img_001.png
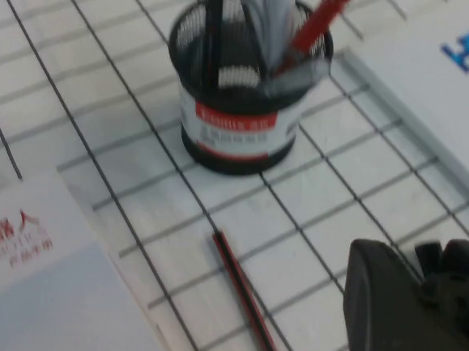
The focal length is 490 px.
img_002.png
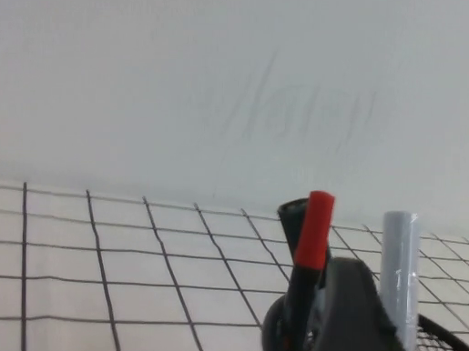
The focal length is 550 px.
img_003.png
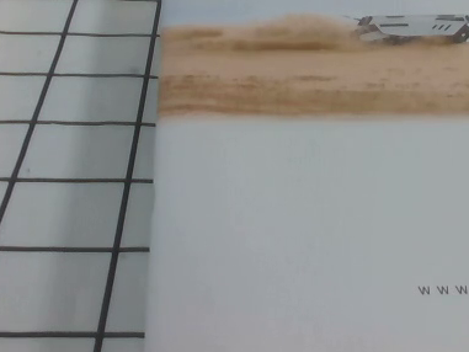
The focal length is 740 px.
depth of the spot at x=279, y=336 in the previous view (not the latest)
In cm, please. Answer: About 18.4 centimeters from the camera.
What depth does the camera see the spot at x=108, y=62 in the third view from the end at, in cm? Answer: Around 38.9 centimeters.
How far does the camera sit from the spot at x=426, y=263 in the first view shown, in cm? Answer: 30.5 centimeters or so.
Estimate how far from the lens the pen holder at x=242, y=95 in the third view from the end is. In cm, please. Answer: Around 26.2 centimeters.
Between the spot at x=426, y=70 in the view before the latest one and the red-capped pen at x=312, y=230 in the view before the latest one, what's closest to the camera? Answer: The red-capped pen at x=312, y=230 in the view before the latest one is nearer.
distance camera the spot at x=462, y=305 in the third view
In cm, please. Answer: Close to 21.3 centimeters.
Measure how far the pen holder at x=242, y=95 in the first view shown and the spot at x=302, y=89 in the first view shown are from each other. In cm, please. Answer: That's roughly 3.2 centimeters.
